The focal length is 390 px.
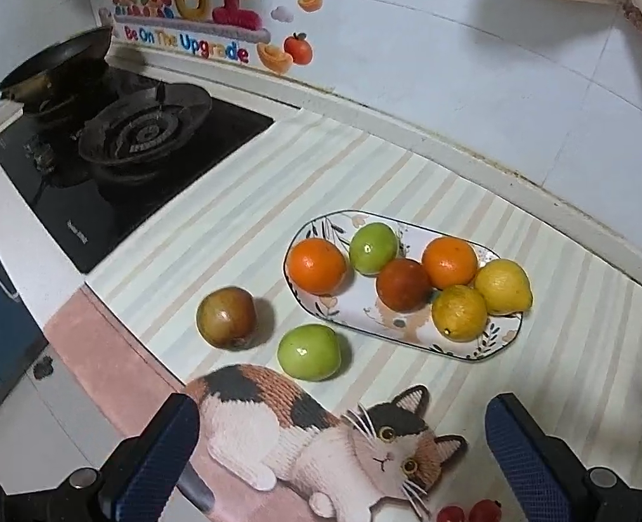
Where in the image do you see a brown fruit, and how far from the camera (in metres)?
[227, 316], 0.369 metres

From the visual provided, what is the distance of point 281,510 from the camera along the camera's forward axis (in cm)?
30.8

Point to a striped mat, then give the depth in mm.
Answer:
[579,339], 404 mm

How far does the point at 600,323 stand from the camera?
417 mm

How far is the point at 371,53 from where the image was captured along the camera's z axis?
0.53m

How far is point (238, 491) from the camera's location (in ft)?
1.05

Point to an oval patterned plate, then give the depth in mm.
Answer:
(490, 349), 377 mm

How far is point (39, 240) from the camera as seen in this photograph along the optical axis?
0.51 metres

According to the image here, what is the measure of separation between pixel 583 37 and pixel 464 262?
1.026ft

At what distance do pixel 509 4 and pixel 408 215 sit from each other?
31.7cm

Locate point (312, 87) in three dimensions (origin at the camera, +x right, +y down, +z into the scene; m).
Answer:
(-0.018, -0.310, 0.646)

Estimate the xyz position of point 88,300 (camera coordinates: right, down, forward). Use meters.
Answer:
(-0.306, 0.046, 0.445)

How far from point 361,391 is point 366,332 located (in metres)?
0.06

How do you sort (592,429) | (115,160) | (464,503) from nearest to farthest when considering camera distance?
(464,503)
(592,429)
(115,160)

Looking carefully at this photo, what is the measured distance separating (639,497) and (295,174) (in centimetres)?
56.0

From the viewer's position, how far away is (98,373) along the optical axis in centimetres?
38.8

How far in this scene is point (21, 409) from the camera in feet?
3.52

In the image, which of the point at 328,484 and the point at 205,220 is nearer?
the point at 328,484

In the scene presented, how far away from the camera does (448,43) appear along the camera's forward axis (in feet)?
1.45

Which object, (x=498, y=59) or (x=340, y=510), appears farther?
(x=498, y=59)

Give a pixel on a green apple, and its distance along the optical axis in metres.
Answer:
(307, 352), 0.355 metres
